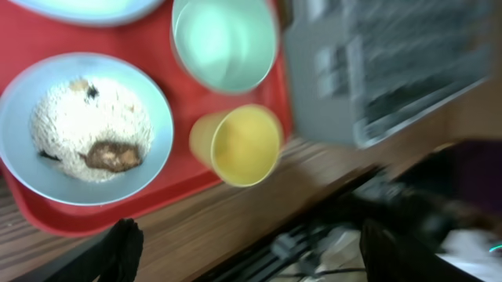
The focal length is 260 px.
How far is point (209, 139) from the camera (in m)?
0.22
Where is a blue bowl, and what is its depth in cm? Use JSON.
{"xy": [61, 67], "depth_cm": 20.2}
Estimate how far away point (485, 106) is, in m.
0.67
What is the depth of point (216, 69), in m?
0.30
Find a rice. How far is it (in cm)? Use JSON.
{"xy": [77, 120], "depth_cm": 22.8}
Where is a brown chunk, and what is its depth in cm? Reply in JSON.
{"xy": [114, 157], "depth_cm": 23.0}
